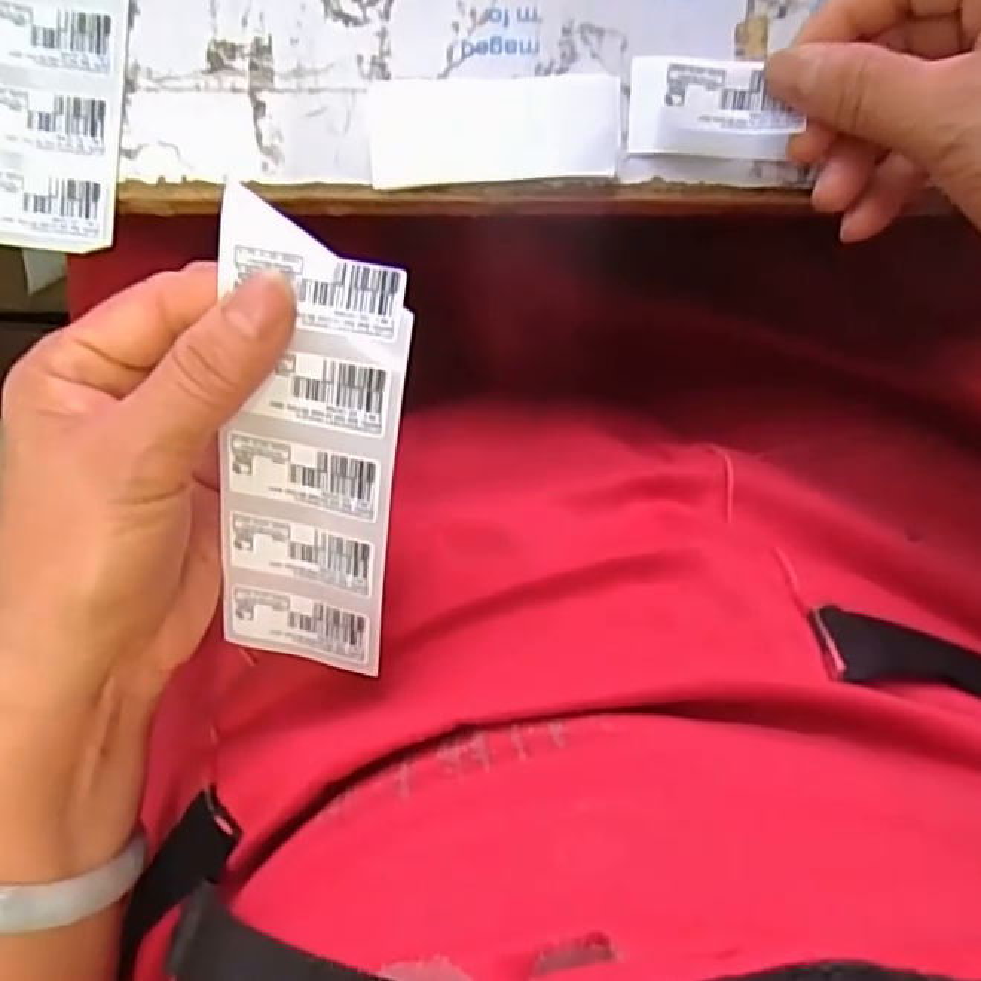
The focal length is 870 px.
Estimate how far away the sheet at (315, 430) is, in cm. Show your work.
Opposite edges: (295, 222), (295, 656)
True size ≈ 12.2 cm
Size in pixels = 656 - 222 = 434 px
Depth = focal length · true size / size in pixels = 870 · 12.2 / 434 = 24.5 cm
